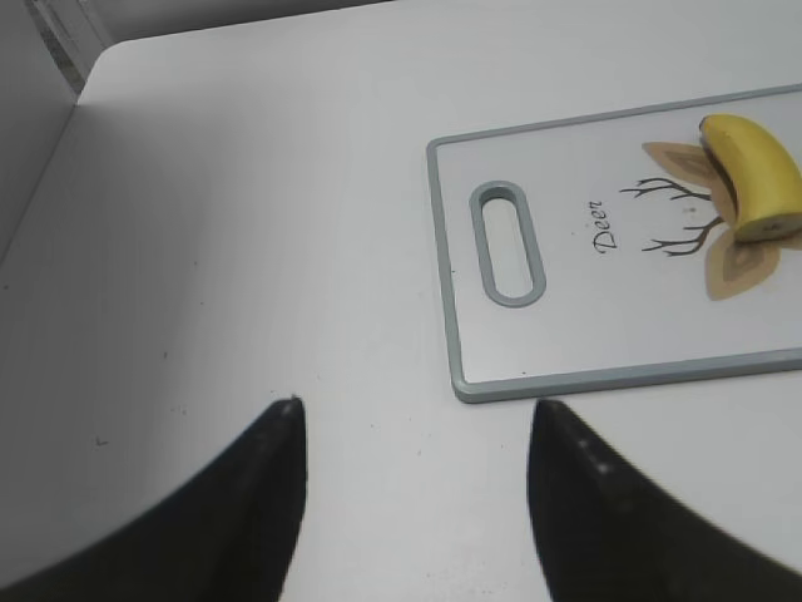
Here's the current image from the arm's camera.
Operator: How far ahead along the tool axis is the banana at (761, 169) from the TCP? Tell me briefly.
Robot: 287 millimeters from the fingertips.
Operator: Where does the banana at (761, 169) sit laterally compared with the fingertips? Tell me briefly.
Robot: 218 millimeters to the right.
